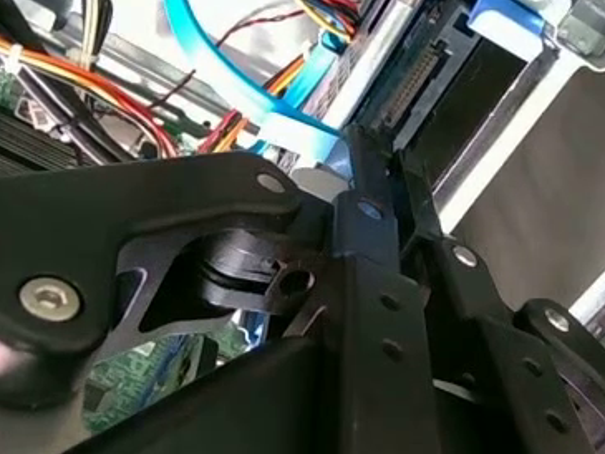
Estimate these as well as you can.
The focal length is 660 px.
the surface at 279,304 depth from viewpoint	11.1cm
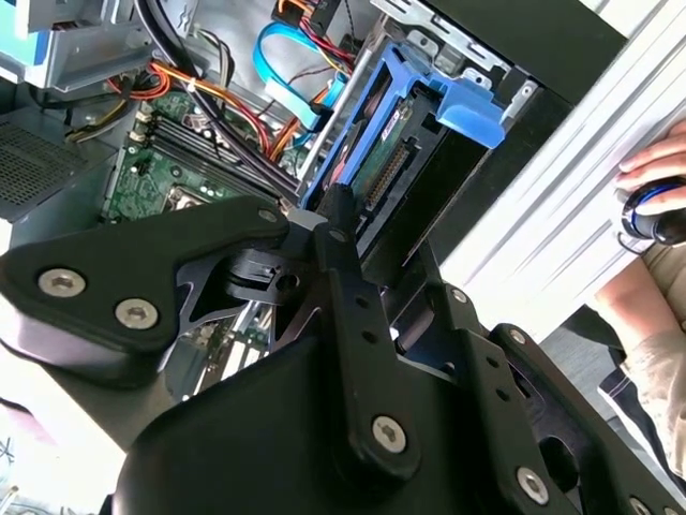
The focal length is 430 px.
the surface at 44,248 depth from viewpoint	7.0cm
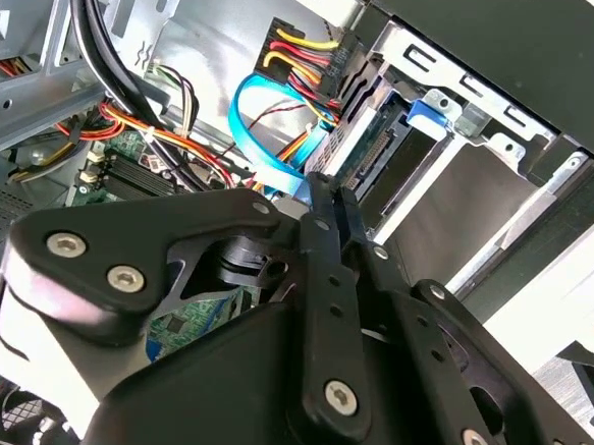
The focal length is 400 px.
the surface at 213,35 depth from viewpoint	29.9cm
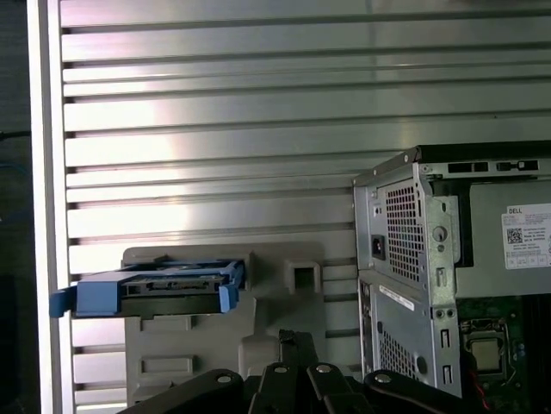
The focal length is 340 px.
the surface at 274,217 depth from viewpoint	38.2cm
